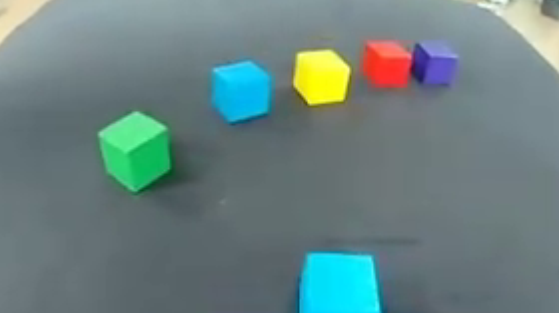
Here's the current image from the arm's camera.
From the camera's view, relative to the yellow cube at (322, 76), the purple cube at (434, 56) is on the right.
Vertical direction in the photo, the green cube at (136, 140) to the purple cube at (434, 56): up.
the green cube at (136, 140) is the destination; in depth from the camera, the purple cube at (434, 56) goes closer
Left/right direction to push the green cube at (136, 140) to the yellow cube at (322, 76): right.
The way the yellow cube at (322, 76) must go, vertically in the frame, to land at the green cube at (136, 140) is down.
